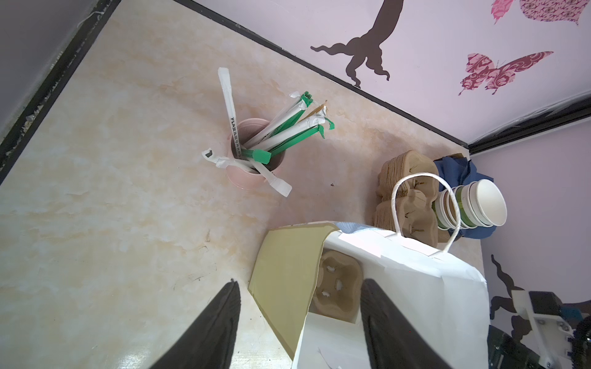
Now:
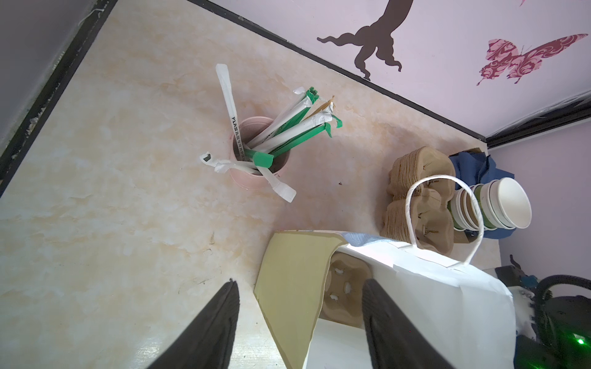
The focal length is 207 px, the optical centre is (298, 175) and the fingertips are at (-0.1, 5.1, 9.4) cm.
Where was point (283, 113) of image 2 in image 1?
[278, 115]
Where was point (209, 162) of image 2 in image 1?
[210, 158]
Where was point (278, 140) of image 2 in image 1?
[274, 141]
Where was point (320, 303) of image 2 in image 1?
[311, 297]
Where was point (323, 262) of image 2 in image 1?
[315, 253]
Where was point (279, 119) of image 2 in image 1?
[275, 121]
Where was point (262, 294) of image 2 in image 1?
[257, 290]
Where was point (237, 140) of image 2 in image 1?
[235, 140]
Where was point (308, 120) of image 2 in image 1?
[302, 122]
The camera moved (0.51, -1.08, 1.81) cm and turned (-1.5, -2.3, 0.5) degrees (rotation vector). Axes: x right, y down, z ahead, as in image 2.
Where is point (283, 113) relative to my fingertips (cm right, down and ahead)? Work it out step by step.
Same point in image 1: (278, 115)
Lens distortion: small
Corrected for the turn = (278, 115) rotated by (1.5, 2.3, -0.5) degrees = (286, 109)
Shift in y = 109 - 113 = -4 px, too small to triangulate
Depth ≈ 31.3 cm
Right of the camera ≈ -2.4 cm
Down from the camera ≈ -8.9 cm
From the fingertips = (right, down, depth) - fingertips = (-2.4, -8.9, 31.3) - (-0.1, 5.1, 9.4) = (-2.3, -14.0, 21.9) cm
Would closing now pinch that exact spot? no
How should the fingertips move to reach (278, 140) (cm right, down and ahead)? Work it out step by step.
Same point in image 1: (274, 141)
Lens distortion: small
Corrected for the turn = (274, 141) rotated by (1.5, 2.3, -0.5) degrees = (282, 136)
Shift in x = 282 - 278 = 4 px, too small to triangulate
Depth ≈ 31.9 cm
Right of the camera ≈ -3.1 cm
Down from the camera ≈ -5.0 cm
From the fingertips = (right, down, depth) - fingertips = (-3.1, -5.0, 31.9) - (-0.1, 5.1, 9.4) = (-3.0, -10.1, 22.5) cm
Would closing now pinch that exact spot? no
